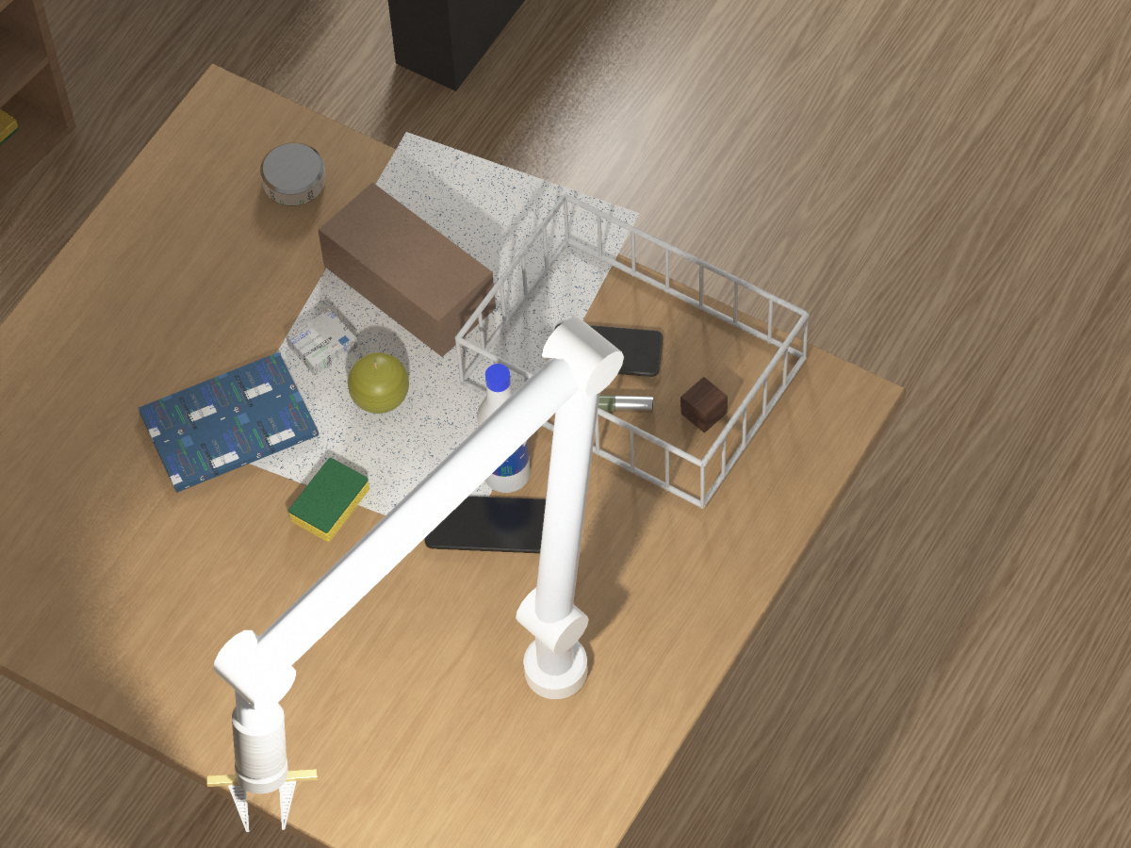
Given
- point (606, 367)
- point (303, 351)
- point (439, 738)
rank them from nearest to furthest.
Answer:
point (606, 367) < point (439, 738) < point (303, 351)

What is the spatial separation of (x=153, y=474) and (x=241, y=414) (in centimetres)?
13.7

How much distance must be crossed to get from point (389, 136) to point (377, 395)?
126.2cm

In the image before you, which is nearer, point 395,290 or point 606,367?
point 606,367

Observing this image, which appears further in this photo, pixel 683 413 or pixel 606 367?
pixel 683 413

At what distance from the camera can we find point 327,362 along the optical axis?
13.526ft

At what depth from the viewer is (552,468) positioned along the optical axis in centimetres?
352.1

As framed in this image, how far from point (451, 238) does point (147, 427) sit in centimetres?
48.1

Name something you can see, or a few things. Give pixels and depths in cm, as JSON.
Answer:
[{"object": "phone", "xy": [491, 526], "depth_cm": 399.2}, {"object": "battery", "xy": [626, 403], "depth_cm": 406.7}]

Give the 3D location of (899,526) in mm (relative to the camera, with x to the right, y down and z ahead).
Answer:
(502, 154, 4811)

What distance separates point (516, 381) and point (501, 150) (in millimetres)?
1156

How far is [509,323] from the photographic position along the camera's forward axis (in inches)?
163.78

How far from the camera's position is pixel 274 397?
13.451ft

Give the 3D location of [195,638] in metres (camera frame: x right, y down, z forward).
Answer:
(-0.455, 0.264, 3.932)

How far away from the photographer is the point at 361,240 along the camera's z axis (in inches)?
162.67

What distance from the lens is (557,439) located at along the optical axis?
11.399 feet

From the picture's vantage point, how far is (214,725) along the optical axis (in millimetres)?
3869

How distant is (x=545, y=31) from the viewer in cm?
532.7
